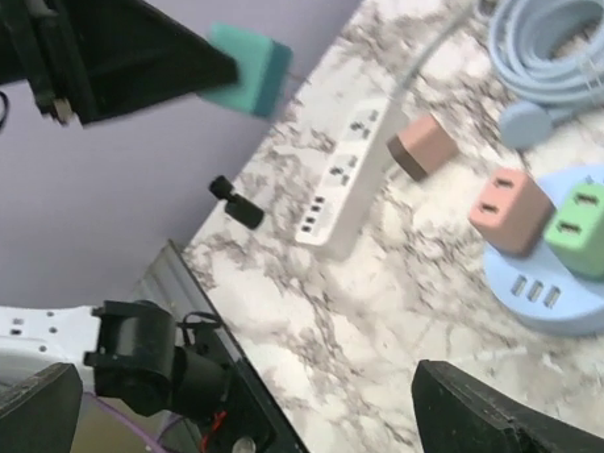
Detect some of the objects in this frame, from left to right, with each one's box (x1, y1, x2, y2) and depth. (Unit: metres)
1. black plastic part: [208, 175, 264, 230], 0.652 m
2. white power strip: [295, 96, 408, 259], 0.527 m
3. brown cube: [388, 113, 458, 182], 0.477 m
4. brown cube: [468, 169, 555, 257], 0.343 m

